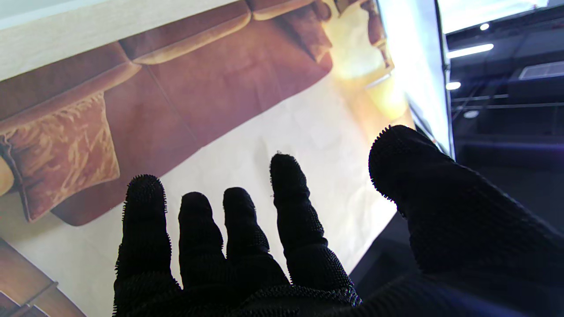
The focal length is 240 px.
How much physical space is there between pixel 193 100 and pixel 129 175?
280mm

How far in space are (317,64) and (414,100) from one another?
0.756 metres

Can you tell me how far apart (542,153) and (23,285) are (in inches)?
169.20

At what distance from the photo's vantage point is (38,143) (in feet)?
1.835

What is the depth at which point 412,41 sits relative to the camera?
1.219 m

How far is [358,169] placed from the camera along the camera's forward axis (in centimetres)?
109.5

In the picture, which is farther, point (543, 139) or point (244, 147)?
point (543, 139)

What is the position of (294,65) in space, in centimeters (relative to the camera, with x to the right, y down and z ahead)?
(8.0, -34.7, 88.7)

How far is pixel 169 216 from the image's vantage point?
0.728 m

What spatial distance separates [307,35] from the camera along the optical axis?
2.967 ft

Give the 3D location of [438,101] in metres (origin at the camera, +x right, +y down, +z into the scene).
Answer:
(0.915, -0.325, 1.327)

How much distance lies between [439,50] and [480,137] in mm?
3021

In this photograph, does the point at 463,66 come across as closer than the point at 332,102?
No

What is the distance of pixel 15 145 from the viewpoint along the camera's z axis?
1.759 ft

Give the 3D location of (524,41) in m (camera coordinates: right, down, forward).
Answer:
(3.454, -1.627, 3.234)

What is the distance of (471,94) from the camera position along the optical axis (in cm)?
368.9

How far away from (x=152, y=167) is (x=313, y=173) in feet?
1.909

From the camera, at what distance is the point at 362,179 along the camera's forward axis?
111.4 centimetres

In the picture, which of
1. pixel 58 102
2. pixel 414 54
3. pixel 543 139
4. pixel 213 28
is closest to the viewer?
pixel 58 102

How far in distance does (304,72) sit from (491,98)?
3991mm

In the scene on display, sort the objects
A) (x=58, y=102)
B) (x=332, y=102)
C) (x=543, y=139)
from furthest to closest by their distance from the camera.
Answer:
(x=543, y=139) → (x=332, y=102) → (x=58, y=102)

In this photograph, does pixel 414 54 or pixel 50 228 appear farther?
pixel 414 54

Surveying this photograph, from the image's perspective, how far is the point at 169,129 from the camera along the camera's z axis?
0.711 m
